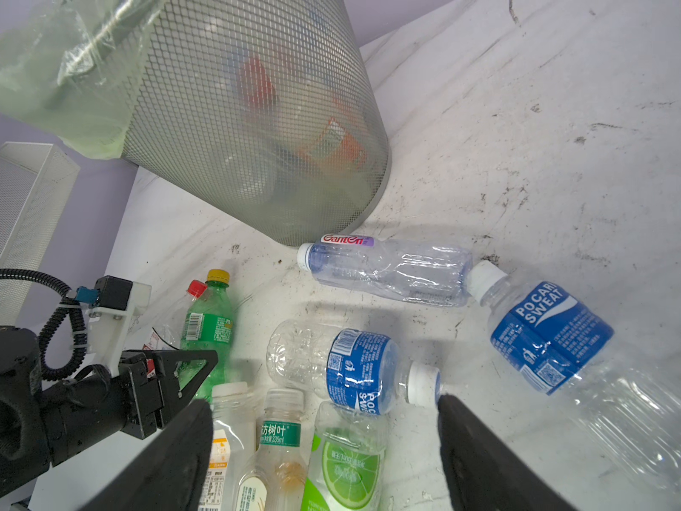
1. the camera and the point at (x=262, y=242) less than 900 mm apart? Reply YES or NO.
YES
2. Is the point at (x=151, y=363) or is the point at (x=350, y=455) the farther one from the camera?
the point at (x=151, y=363)
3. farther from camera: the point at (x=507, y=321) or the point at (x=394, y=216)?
the point at (x=394, y=216)
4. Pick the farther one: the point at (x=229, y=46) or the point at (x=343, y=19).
the point at (x=343, y=19)
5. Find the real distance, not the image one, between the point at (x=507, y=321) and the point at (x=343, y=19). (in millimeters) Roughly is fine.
254 mm
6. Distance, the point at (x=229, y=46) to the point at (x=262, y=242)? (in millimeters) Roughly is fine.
295 mm
